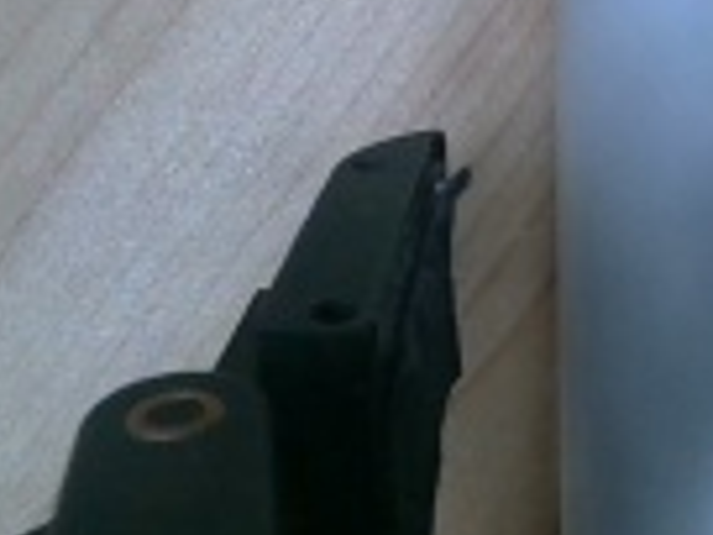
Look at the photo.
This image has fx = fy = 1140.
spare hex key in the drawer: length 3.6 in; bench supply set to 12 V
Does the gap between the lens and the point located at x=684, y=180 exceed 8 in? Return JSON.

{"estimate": false}

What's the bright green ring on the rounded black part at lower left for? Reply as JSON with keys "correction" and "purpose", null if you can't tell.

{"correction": "the ring is brownish-orange, not bright green", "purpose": null}

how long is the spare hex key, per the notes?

The spare hex key is 3.6 in long.

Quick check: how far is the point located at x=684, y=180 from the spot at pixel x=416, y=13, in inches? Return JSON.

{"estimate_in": 1.6}

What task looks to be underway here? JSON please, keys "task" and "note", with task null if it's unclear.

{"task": null, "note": "the black gripper part is over a wood-grain surface with no clear object being handled, so the task can't be told"}

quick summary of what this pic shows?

A blurry close-up of a black gripper-like part over a pale wood-grain surface, with a smooth blue-grey area along the right side.

